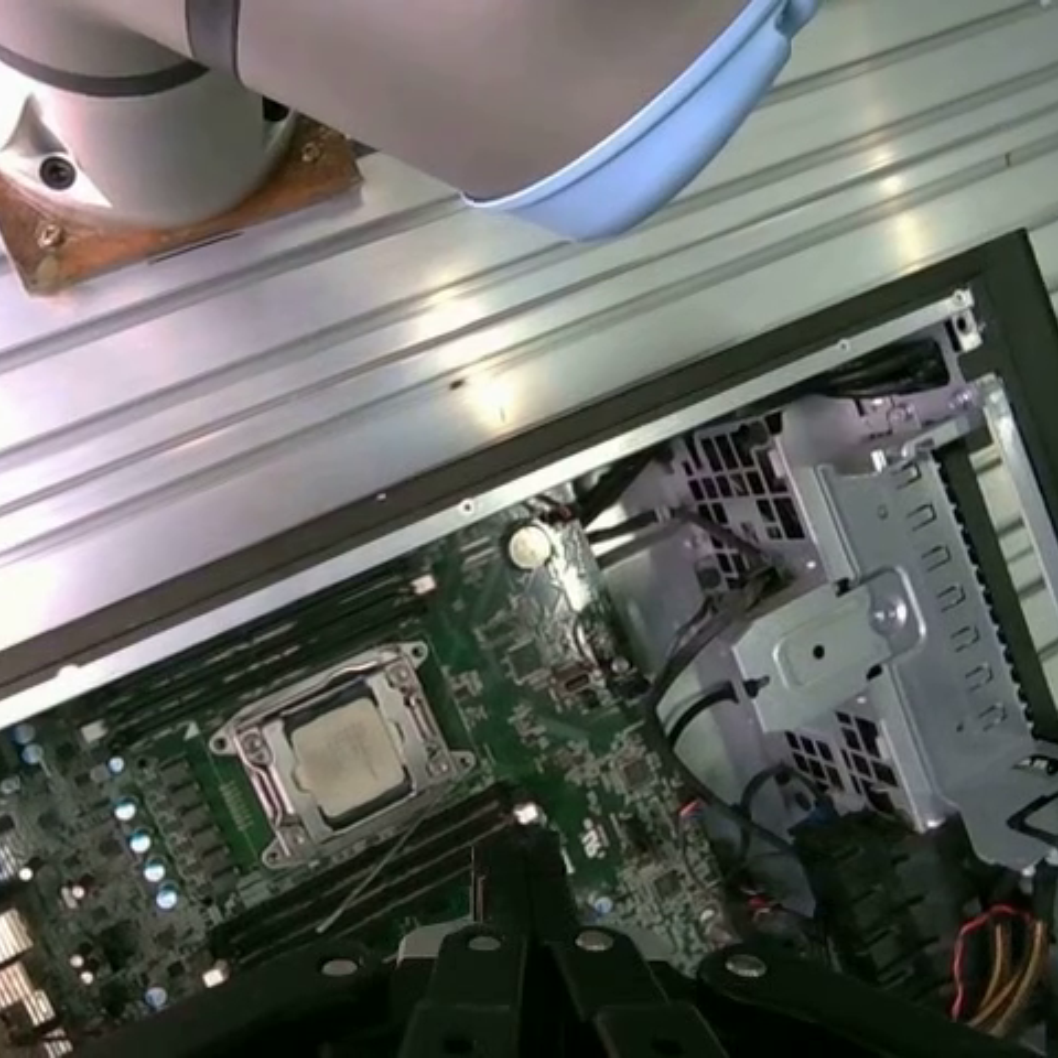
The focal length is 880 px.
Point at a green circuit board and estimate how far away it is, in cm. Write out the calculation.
Position in the image: (100, 832)
Edge pixels: (24, 968), (638, 722)
Size in the image = √((638 − 24)² + (968 − 722)²) = 661 px
Physical size ≈ 28.1 cm
Depth = focal length × physical size ÷ size in the image = 880 × 28.1 ÷ 661 = 37.4 cm
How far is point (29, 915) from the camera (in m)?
0.34
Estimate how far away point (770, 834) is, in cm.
42.0
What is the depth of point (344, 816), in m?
0.39
